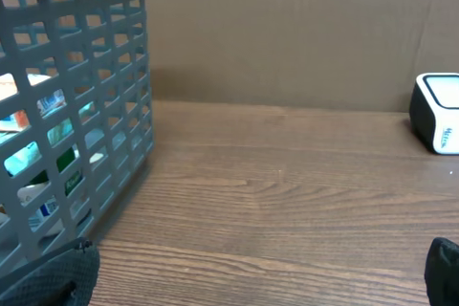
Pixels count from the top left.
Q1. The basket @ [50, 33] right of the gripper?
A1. No

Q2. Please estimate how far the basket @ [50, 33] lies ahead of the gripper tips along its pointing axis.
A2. About 14.9 centimeters along the axis.

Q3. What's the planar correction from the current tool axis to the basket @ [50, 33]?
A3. Go 14.0 centimeters left and 4.9 centimeters up.

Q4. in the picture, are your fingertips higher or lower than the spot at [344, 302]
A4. The fingertips are higher in the picture.

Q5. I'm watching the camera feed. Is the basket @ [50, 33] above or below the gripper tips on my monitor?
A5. In the photo, the basket @ [50, 33] is above the gripper tips.

